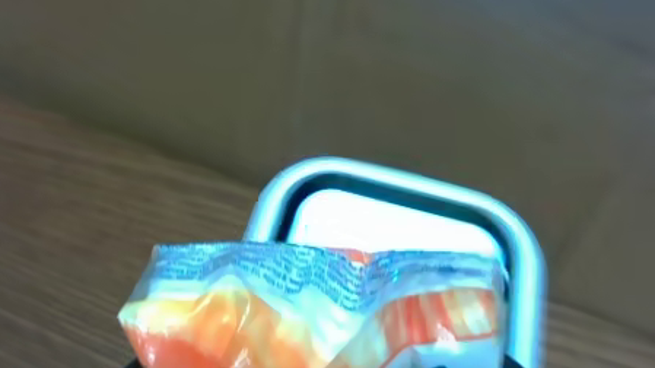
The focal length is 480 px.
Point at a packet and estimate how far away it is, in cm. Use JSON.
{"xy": [309, 345], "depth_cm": 6.8}
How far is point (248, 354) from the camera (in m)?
0.07
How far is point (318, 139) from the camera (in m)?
0.25
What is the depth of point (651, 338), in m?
0.23
